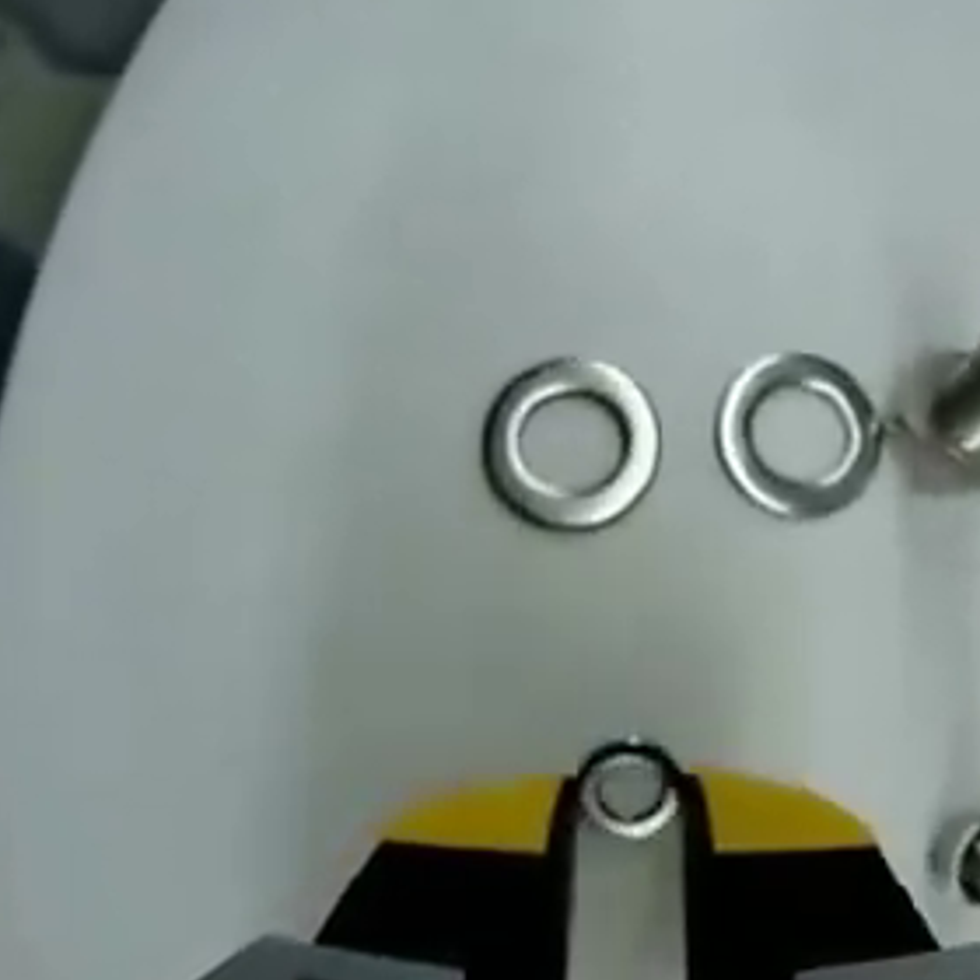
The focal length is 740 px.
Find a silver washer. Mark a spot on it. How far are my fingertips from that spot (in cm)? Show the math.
Where the fingertips would meet: at (624, 789), depth ≈ 12.5 cm
Silver washer: at (551, 505), depth ≈ 14.6 cm
Ahead = object depth - fingertip depth = 14.6 - 12.5 = 2.1 cm
Right of the fingertips ≈ -1.4 cm
Down from the fingertips ≈ -5.1 cm
Straight-line distance = sqrt(ahead^2 + right^2 + down^2) = sqrt(2.1^2 + (-1.4)^2 + (-5.1)^2) = 5.7 cm
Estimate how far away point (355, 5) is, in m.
0.19
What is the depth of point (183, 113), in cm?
18.2
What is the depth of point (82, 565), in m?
0.14
